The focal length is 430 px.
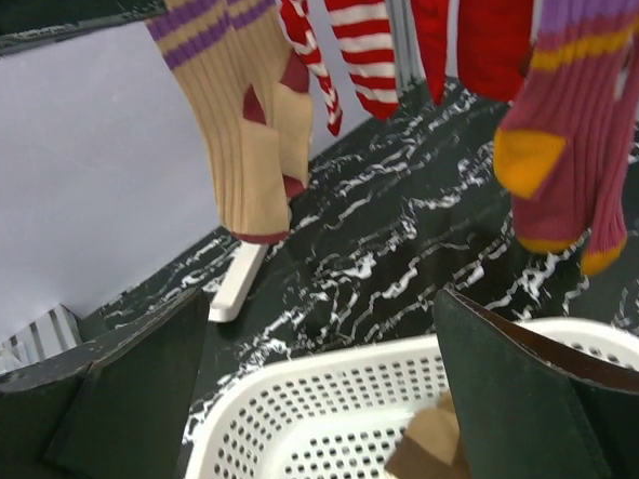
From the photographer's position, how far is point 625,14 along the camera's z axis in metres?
0.207

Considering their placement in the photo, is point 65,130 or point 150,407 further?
point 65,130

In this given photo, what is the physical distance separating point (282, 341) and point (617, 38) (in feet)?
1.288

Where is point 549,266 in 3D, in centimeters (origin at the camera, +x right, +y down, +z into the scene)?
(24.9, 2.9, 45.3)

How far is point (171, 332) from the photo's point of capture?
0.115 meters

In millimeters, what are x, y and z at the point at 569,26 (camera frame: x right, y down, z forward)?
(126, -107, 211)

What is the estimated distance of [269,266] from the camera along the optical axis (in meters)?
0.563

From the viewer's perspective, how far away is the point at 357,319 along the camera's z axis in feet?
1.545

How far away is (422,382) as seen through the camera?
364 mm

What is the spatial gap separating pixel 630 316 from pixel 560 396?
41.6 centimetres

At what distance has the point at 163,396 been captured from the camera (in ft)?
0.356

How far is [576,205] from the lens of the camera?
0.302 m

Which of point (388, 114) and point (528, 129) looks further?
point (388, 114)

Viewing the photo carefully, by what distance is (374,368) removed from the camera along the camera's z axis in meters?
0.352

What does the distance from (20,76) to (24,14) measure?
1.286 feet

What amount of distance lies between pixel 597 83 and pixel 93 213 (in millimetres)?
593

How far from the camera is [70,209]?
1.870ft

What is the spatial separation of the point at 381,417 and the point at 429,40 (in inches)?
15.16

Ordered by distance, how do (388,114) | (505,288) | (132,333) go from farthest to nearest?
(388,114)
(505,288)
(132,333)

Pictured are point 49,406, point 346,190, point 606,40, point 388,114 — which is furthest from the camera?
point 346,190

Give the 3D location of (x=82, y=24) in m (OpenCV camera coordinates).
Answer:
(-0.101, -0.092, 0.180)

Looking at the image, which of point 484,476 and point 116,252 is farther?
point 116,252

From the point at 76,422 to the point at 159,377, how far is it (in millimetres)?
35
